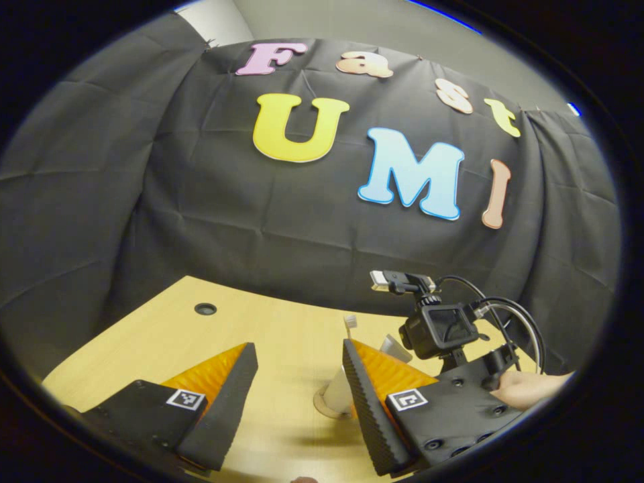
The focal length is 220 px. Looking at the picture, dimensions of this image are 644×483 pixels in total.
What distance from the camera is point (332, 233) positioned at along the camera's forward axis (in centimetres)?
74.6

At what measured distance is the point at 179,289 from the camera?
1.694 feet

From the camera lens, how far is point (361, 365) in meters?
0.103

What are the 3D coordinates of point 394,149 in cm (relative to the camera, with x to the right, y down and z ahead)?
(28.3, -39.4, 71.3)

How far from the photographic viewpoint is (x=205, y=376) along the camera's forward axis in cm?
8.1

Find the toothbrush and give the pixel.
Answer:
(350, 322)

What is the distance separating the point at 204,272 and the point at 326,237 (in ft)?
1.615

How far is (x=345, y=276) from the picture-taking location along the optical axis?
759 millimetres

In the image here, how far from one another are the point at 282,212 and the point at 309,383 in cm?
60.2

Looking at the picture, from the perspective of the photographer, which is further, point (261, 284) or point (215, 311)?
point (261, 284)

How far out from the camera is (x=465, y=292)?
768mm

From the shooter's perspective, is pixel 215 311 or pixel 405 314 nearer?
pixel 215 311

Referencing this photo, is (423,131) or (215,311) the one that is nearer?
(215,311)

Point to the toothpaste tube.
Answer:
[392,347]

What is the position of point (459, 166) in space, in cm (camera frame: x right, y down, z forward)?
(57.2, -34.8, 69.6)

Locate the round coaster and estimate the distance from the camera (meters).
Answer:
(320,408), 0.251 meters

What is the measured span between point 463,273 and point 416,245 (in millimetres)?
279

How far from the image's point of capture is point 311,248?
74.8 cm

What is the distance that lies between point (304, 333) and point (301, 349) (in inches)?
2.78

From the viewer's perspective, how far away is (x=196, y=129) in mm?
692
